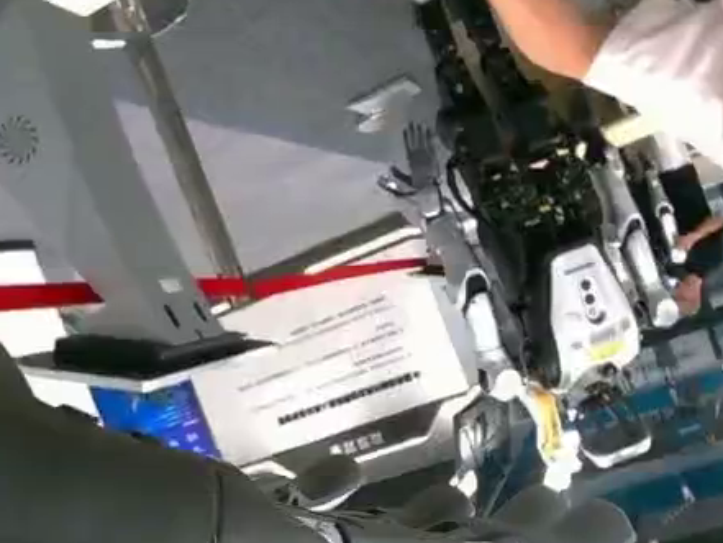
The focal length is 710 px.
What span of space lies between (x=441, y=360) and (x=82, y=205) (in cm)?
685.7

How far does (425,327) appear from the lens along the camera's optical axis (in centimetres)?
802.8

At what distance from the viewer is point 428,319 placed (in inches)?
315.60

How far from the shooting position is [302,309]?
27.288 ft

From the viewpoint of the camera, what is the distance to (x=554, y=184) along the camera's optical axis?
2.140 metres

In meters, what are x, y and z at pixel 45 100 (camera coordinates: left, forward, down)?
(0.582, 1.418, -0.314)

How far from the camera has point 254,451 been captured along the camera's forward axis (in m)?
8.578

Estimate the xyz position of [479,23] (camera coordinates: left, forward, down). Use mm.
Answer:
(-370, 2210, -759)

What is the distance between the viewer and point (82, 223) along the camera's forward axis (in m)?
1.401

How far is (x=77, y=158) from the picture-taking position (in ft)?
4.630

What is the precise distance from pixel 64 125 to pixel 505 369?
4.160 ft

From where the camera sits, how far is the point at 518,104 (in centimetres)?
216.4

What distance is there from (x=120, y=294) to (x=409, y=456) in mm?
7054

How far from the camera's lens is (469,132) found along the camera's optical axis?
2102 mm

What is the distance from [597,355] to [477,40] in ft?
3.381

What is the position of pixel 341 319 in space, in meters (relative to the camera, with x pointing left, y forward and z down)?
(0.200, 8.238, 0.557)

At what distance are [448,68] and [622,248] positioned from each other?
78.7cm

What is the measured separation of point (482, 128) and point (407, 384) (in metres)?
6.261
